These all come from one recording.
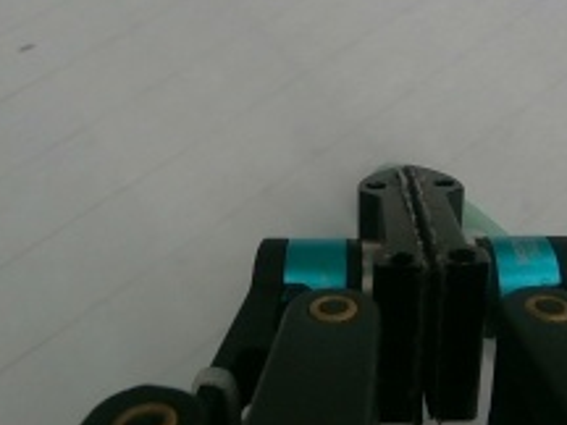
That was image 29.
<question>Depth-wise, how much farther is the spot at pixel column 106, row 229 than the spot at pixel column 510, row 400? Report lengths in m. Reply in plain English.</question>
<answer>About 0.056 meters.</answer>
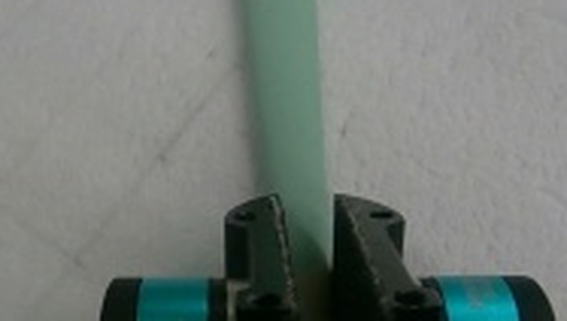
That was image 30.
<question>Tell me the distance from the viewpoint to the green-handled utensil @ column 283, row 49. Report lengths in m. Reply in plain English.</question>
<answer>That's 0.130 meters.</answer>
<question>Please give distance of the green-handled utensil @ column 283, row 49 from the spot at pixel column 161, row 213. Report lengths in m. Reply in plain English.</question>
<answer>That's roughly 0.040 meters.</answer>
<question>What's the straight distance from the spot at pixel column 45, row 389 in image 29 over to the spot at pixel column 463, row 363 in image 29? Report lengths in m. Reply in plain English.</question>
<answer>It's about 0.076 meters.</answer>
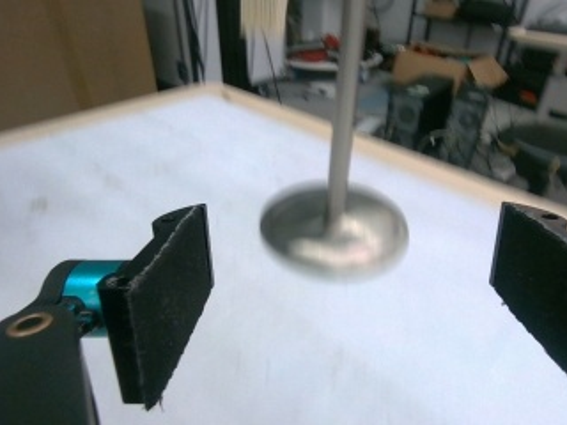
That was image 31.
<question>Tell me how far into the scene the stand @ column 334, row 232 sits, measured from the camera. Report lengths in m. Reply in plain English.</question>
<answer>Looks like 0.365 meters.</answer>
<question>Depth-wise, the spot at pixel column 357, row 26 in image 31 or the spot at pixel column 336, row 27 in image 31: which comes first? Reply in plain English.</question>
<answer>The spot at pixel column 357, row 26 in image 31 is closer to the camera.</answer>
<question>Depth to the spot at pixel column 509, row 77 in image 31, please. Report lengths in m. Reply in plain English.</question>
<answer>The depth is 2.568 meters.</answer>
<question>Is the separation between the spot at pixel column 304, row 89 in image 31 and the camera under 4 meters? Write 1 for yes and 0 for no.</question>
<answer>1</answer>
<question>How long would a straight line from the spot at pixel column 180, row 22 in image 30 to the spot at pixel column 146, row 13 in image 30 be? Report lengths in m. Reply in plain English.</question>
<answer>Roughly 0.007 meters.</answer>
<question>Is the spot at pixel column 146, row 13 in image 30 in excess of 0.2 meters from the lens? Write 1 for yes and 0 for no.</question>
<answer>0</answer>
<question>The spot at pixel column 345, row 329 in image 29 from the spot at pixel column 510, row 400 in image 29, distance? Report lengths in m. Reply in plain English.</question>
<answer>It's about 0.022 meters.</answer>
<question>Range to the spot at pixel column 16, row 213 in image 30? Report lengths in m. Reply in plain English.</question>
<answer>I'd say 0.111 meters.</answer>
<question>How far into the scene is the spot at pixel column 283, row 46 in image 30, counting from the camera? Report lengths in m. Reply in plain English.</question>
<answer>I'd estimate 0.131 meters.</answer>
